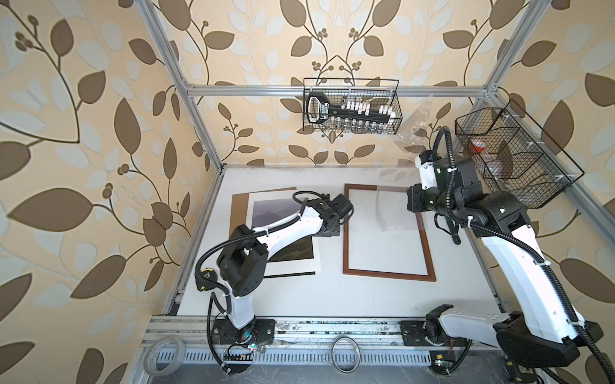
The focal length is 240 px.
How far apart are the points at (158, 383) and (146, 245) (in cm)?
39.8
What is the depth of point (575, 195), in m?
0.600
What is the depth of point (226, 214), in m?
1.054
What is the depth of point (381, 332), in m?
0.764
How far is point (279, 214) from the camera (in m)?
1.045
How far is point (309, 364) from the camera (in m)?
0.709
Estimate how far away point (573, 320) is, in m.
0.368
